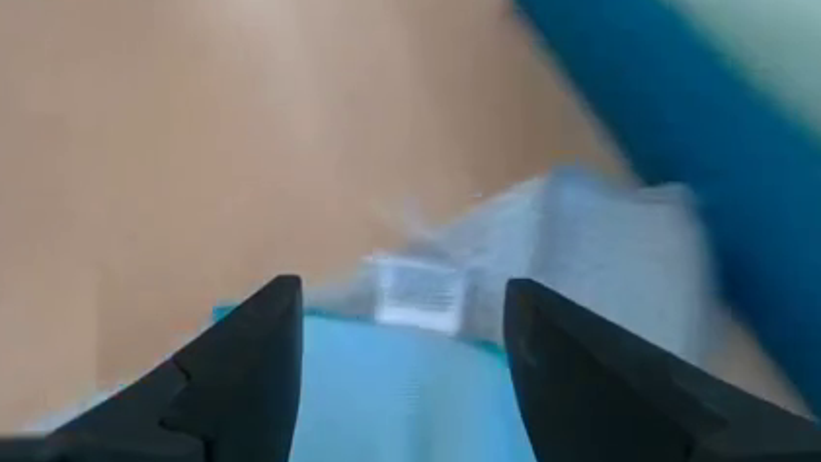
**Could you tell me whether the white tag would fit into a gap 4.3 centimeters wide?**
Yep

